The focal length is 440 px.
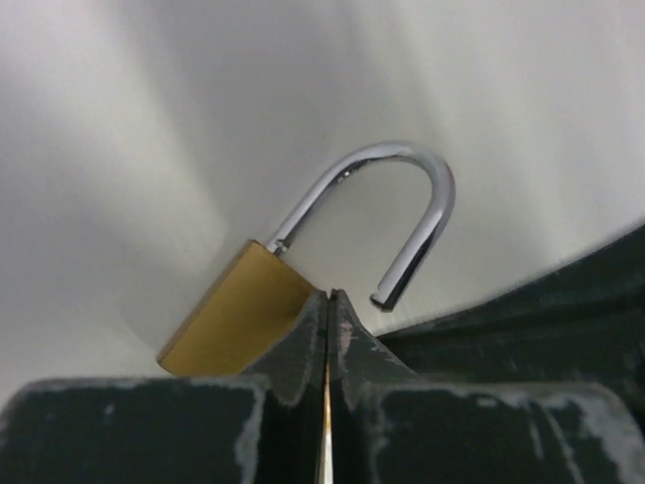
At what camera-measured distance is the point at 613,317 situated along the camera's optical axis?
8.1cm

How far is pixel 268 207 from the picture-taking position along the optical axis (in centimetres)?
16.2

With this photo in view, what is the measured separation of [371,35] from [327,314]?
119 millimetres

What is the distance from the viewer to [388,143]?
0.18 meters

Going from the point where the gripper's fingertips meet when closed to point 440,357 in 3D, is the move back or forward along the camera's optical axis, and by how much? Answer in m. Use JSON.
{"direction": "back", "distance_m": 0.042}

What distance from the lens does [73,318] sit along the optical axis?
0.14 m

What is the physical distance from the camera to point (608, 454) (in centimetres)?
3.0

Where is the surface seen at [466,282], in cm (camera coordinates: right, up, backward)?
(6.8, -1.9, -20.3)

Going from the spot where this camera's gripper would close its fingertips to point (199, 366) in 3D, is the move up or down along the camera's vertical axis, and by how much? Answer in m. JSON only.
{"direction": "down", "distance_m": 0.020}

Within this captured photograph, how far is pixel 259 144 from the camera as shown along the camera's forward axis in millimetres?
159

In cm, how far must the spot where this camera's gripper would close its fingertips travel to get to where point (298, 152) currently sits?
5.6

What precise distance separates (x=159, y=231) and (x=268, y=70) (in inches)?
2.74

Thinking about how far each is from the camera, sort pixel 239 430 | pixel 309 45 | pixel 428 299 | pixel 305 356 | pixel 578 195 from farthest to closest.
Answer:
pixel 578 195 → pixel 428 299 → pixel 309 45 → pixel 305 356 → pixel 239 430

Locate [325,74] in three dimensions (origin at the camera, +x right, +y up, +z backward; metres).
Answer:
(0.001, 0.065, -0.168)

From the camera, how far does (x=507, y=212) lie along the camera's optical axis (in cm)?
21.2

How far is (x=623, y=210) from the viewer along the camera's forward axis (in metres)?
0.25

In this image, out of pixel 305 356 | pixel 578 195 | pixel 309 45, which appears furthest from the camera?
pixel 578 195

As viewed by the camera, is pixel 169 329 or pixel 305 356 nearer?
pixel 305 356

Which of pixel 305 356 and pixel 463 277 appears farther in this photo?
pixel 463 277

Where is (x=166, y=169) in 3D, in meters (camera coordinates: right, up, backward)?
(-0.052, 0.024, -0.147)

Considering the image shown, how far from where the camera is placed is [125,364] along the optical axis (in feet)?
0.47

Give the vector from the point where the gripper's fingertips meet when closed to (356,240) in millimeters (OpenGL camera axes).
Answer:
(12, 20, -28)

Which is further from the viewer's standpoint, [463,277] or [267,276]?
[463,277]

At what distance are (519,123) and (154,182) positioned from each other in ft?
0.56

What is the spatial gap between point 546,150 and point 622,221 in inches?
3.02

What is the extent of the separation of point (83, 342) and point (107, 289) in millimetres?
18

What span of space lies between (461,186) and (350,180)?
0.190 feet
